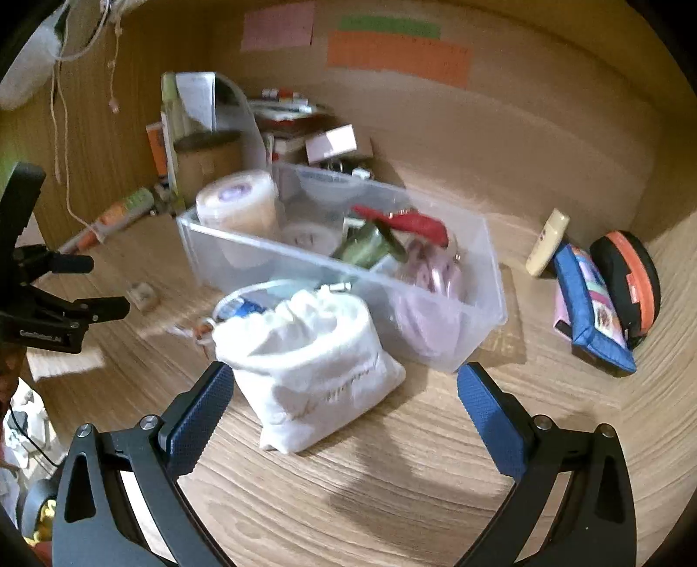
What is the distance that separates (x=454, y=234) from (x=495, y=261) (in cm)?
9.1

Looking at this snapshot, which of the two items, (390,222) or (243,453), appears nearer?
(243,453)

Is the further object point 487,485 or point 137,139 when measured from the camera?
point 137,139

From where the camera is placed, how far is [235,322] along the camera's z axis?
0.136 meters

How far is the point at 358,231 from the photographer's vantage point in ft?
0.619

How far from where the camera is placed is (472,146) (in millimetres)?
294

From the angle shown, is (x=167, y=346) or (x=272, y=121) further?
(x=272, y=121)

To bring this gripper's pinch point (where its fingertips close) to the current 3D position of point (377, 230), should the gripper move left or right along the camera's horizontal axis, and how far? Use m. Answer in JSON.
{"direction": "right", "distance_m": 0.021}

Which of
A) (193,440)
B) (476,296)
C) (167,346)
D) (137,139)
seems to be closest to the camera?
(193,440)

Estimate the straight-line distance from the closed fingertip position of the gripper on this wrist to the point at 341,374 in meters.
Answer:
0.020

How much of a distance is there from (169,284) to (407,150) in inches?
13.60

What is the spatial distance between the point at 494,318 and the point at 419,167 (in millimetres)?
276

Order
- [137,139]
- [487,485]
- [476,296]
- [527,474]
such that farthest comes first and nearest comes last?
1. [137,139]
2. [476,296]
3. [487,485]
4. [527,474]

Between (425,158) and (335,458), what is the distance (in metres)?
0.366

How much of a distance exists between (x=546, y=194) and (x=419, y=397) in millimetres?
325

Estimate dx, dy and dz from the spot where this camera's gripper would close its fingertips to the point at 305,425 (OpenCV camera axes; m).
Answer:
(-0.022, 0.036, 0.004)

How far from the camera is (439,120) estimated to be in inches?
11.47

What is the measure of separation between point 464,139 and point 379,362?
314 millimetres

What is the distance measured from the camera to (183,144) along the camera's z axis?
0.822 ft

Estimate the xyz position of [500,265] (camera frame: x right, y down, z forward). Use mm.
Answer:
(213, -35, 321)

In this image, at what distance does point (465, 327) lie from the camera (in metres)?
0.160

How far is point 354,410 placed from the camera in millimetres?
148

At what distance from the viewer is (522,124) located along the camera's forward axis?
241mm

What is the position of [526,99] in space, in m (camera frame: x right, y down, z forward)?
(0.233, -0.243, 0.217)

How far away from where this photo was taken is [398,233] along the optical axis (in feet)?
0.644

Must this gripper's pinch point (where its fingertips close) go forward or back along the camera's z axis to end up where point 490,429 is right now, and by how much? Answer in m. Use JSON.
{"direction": "back", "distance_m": 0.057}

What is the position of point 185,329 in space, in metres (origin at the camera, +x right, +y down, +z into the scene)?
(-0.133, 0.032, 0.199)
